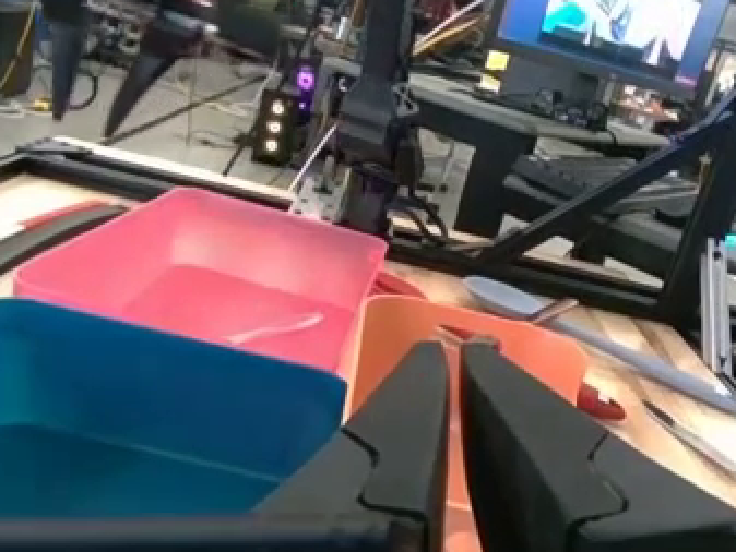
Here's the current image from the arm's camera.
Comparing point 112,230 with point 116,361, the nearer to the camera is point 116,361.
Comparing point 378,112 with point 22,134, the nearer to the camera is point 378,112.
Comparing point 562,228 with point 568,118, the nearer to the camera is point 562,228.
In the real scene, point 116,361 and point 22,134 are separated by 289.2 centimeters, point to point.
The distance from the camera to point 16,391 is 37.9 centimeters.
